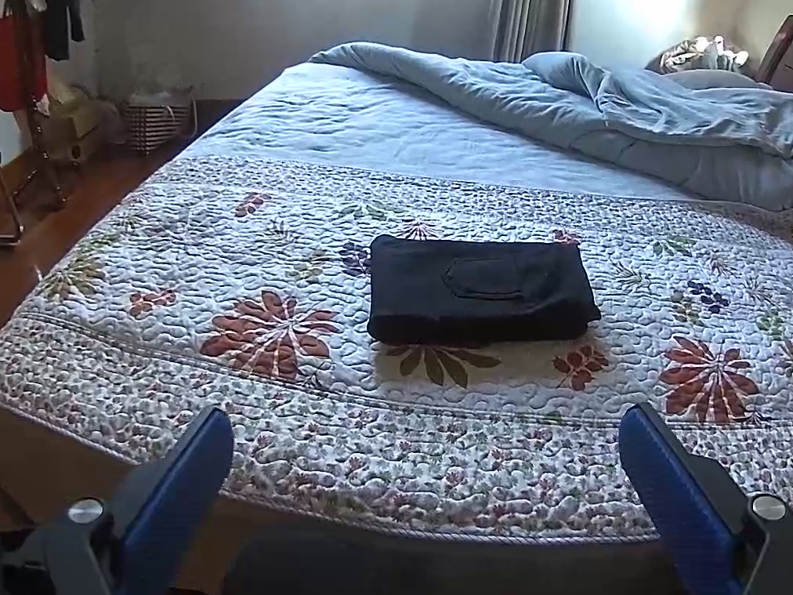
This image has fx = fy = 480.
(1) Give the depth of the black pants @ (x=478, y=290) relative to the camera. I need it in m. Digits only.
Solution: 0.654
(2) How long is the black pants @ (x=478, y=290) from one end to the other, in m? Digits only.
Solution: 0.309
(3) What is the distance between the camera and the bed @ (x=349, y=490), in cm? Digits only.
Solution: 43.8
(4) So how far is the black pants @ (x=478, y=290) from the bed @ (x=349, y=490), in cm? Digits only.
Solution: 32.4
